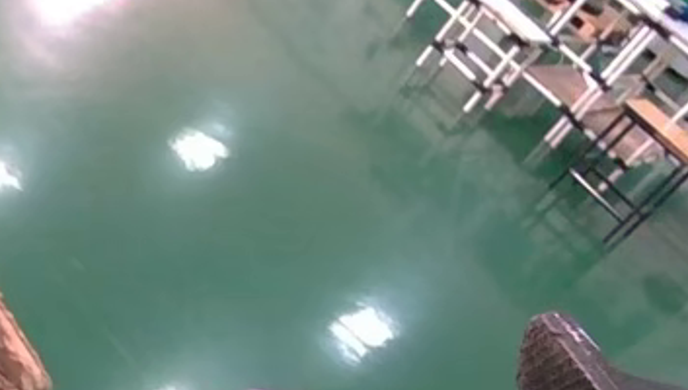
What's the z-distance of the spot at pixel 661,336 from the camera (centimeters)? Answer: 279 cm
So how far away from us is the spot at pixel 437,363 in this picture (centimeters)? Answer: 216 cm
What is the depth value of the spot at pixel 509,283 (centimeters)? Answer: 264 cm
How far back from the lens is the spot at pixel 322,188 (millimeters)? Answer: 2497 mm
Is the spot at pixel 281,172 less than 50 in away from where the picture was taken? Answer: No
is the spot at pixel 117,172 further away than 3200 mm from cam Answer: No
